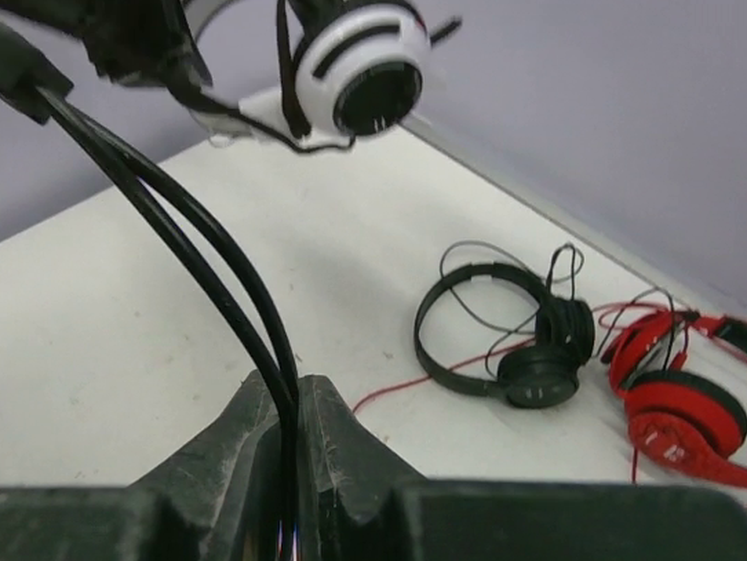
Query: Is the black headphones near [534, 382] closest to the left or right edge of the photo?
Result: right
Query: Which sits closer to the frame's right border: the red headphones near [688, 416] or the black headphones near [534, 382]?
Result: the red headphones
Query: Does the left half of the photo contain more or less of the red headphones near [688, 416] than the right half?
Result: less
